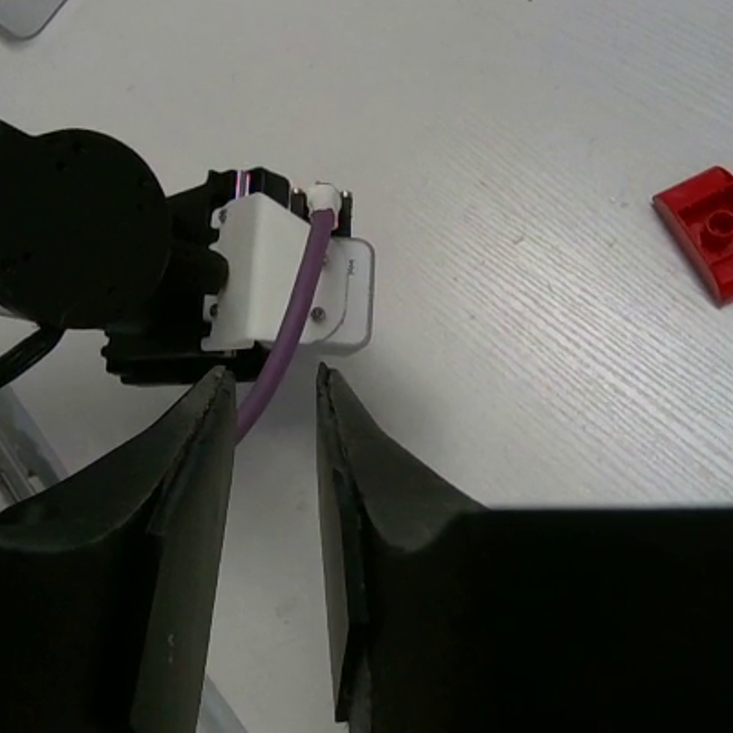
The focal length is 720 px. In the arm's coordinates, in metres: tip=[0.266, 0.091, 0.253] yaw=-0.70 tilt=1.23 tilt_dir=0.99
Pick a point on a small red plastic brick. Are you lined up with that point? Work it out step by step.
Small red plastic brick: at (713, 220)
Where the gripper would land if lowered vertically: (449, 481)
Gap right in the picture ≈ 0.136 m
Gap up in the picture ≈ 0.117 m
Picture right, in the arm's axes = (cos(yaw), sin(yaw)) = (cos(-0.70), sin(-0.70)) = (0.765, -0.644)
Picture up, in the arm's axes = (-sin(yaw), cos(yaw)) = (0.644, 0.765)
Move = gap right × picture right + gap up × picture up = 0.136 × (0.765, -0.644) + 0.117 × (0.644, 0.765) = (0.179, 0.002) m
New position = tip + move = (0.266, 0.091) + (0.179, 0.002) = (0.445, 0.093) m
Length of the move = √(0.179² + 0.002²) = 0.179 m
Lined up (within 0.02 m)? 0.179 ≥ 0.02, so no
